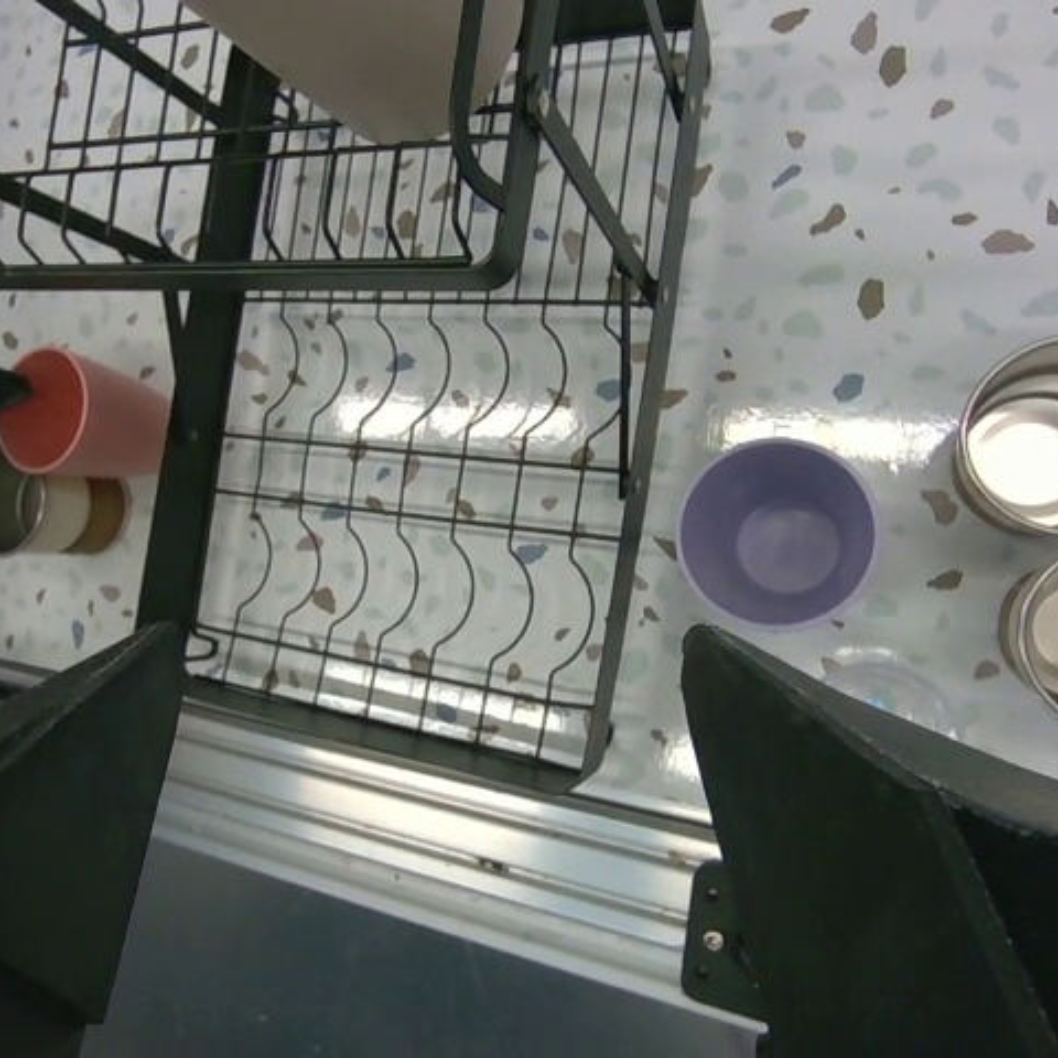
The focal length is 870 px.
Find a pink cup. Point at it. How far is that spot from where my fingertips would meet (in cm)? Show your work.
Where the fingertips would meet: pixel (430, 646), depth ≈ 14.9 cm
Pink cup: pixel (91, 419), depth ≈ 51.5 cm
Ahead = object depth − fingertip depth = 51.5 − 14.9 = 36.6 cm
Right of the fingertips ≈ -20.5 cm
Down from the fingertips ≈ -9.1 cm
Total distance = √(ahead² + right² + down²) = √(36.6² + (-20.5)² + (-9.1)²) = 42.9 cm
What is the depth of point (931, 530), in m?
0.415
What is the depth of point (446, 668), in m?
0.515
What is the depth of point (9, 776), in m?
0.089
